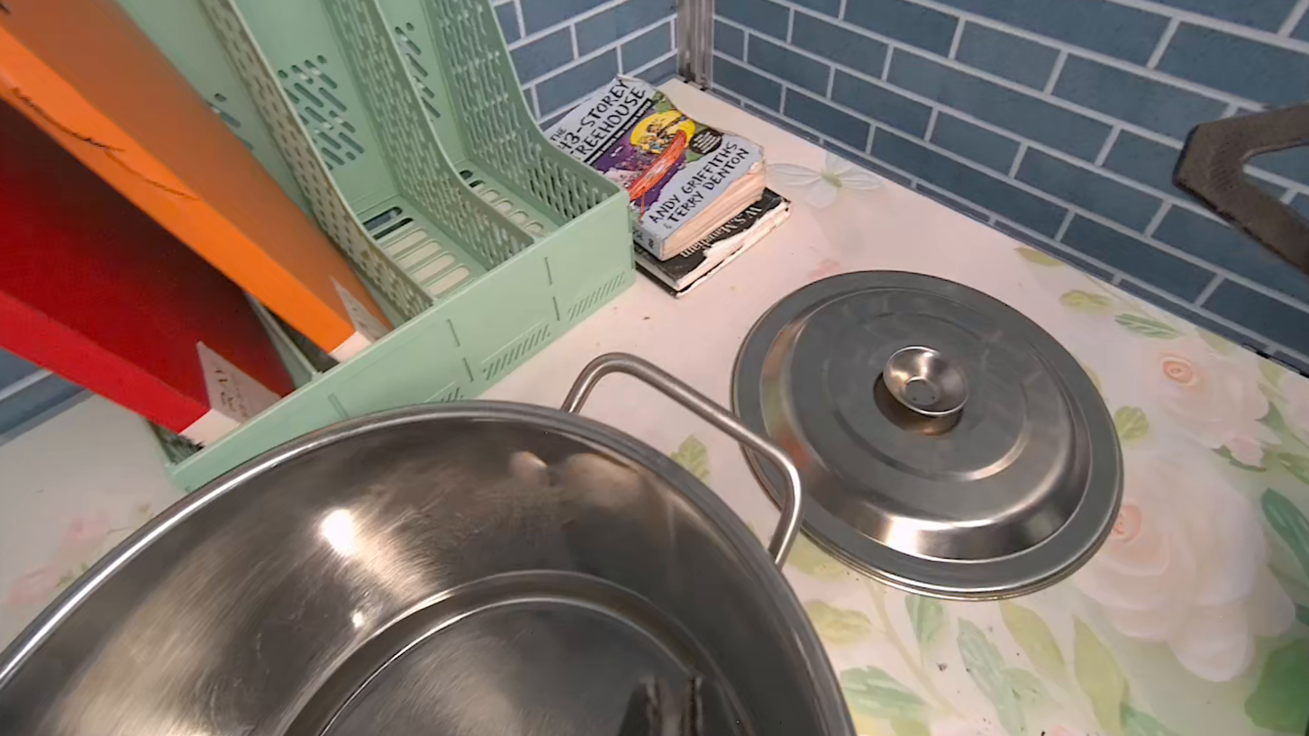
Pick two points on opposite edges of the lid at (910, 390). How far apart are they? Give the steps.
Actual size ≈ 25.2 cm
Endpoints: (844, 274), (1025, 593)
Size in pixels = √((1025 − 844)² + (593 − 274)²) = 367 px
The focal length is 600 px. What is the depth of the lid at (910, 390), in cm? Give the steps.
Distance = focal length × actual size / size in pixels = 600 × 25.2 / 367 = 41.2 cm
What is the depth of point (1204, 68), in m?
0.453
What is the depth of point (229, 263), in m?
0.292
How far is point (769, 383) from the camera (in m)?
0.443
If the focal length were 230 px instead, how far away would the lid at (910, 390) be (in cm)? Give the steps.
Distance = focal length × actual size / size in pixels = 230 × 25.2 / 367 = 15.8 cm
